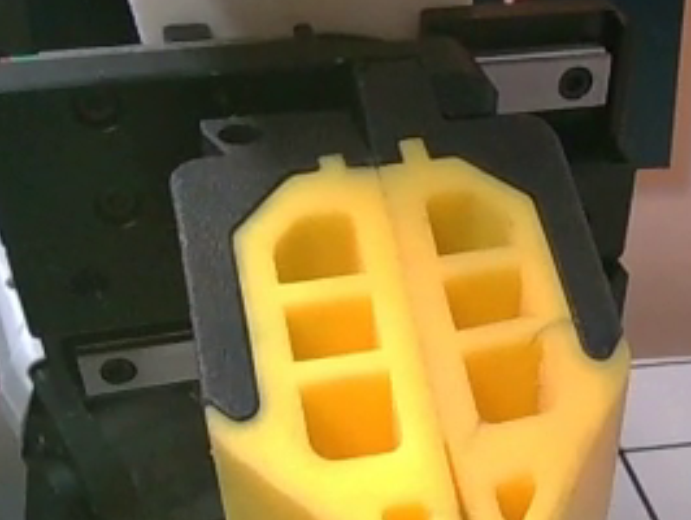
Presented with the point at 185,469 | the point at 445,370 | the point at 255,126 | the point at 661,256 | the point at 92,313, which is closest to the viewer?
the point at 445,370

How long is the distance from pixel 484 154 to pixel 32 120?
2.37 inches

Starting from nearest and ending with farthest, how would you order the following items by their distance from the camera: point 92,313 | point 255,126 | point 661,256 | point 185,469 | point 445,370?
point 445,370, point 255,126, point 92,313, point 185,469, point 661,256

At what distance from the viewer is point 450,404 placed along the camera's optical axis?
11.5cm

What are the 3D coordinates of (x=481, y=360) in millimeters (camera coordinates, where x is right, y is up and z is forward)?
(16, -12, 120)

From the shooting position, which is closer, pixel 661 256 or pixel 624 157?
pixel 624 157

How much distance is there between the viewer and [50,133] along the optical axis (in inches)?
5.86

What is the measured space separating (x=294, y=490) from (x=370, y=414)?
15mm

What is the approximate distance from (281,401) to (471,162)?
44 mm

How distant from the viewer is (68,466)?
377 millimetres

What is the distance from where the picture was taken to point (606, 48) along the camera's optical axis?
172 mm

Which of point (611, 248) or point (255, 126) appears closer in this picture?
point (255, 126)

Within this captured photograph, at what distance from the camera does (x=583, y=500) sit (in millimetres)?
114

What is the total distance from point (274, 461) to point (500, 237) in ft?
0.142

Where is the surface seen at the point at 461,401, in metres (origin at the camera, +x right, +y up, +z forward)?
(0.013, -0.016, 0.115)

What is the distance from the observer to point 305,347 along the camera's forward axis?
0.408 feet

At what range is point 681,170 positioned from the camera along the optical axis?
71.5cm

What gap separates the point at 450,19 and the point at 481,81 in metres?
0.024

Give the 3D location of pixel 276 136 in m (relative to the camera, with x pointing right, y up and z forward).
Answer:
(-0.009, 0.016, 0.142)

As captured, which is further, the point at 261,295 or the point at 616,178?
the point at 616,178

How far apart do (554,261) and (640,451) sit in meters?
0.492

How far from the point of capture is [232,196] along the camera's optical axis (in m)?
0.133

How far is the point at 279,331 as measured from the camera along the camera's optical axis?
4.73 inches
